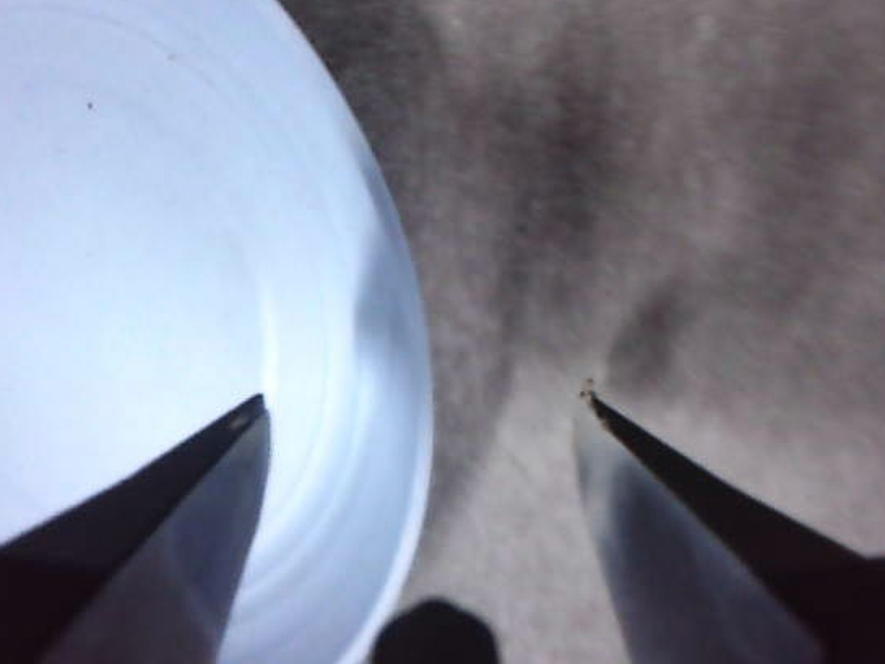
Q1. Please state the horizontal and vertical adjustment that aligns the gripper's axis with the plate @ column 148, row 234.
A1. 6.2 cm left and 2.1 cm up

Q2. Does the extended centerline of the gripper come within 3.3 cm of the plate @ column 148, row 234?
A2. No

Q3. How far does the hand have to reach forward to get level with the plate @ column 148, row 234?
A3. 5.1 cm

